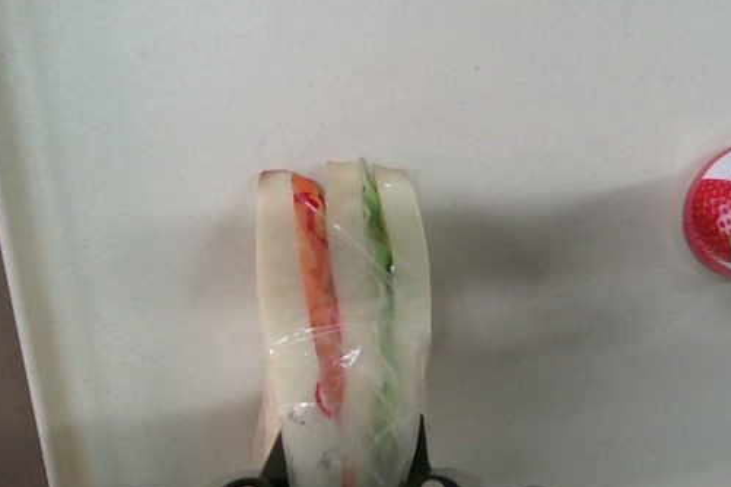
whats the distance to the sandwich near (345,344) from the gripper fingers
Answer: approximately 43 mm
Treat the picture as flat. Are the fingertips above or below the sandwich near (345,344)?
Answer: below
